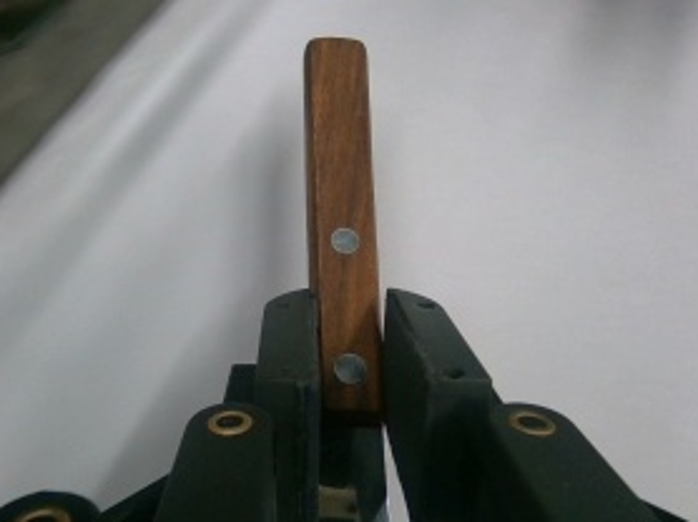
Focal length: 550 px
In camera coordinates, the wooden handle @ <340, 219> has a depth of 99 mm.
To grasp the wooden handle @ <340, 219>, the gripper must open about 12 mm.
